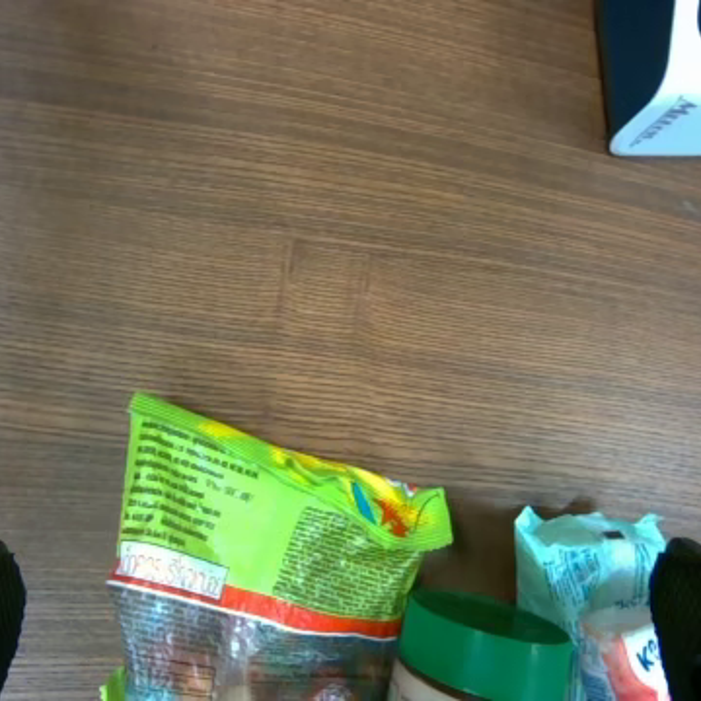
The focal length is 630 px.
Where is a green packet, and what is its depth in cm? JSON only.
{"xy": [271, 536], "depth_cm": 24.9}
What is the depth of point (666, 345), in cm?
32.7
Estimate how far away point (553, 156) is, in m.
0.321
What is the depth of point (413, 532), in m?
0.260
